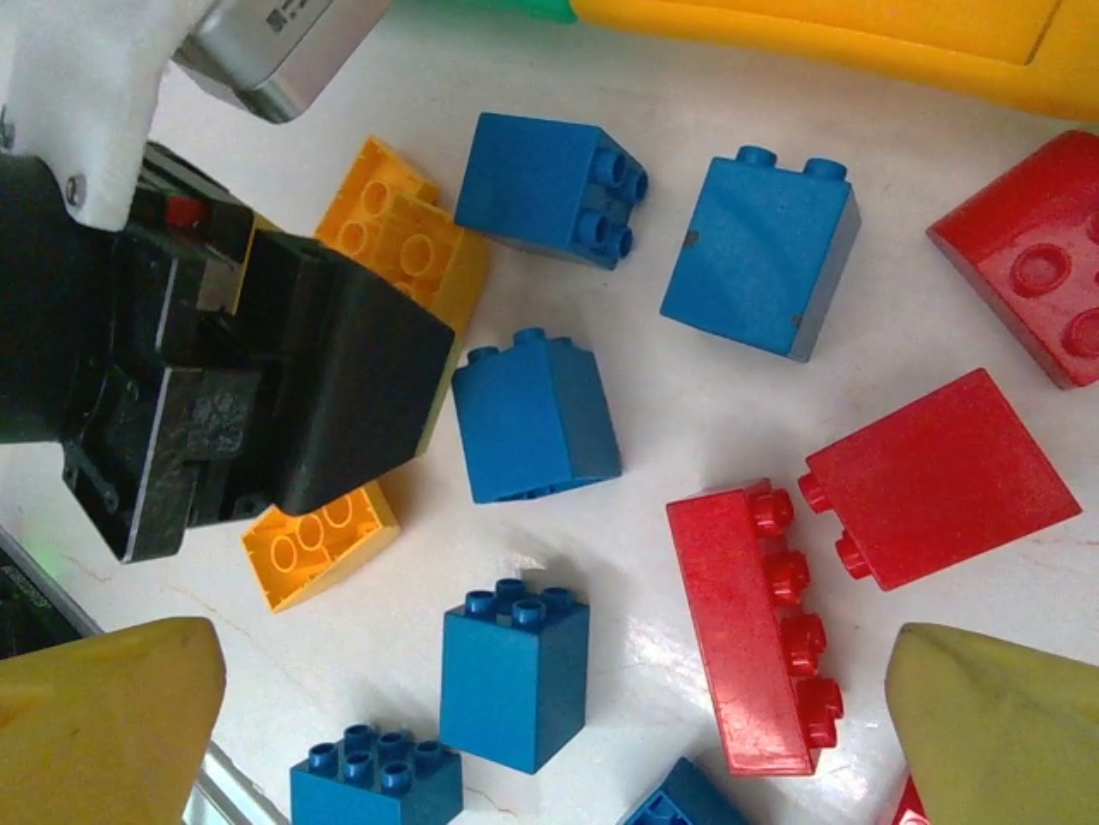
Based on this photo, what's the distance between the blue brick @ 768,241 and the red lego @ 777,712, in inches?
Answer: approximately 4.1 inches
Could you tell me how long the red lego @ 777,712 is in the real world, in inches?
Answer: approximately 2.5 inches
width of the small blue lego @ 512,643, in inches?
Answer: approximately 1.7 inches
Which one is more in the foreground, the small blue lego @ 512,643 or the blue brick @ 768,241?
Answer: the blue brick
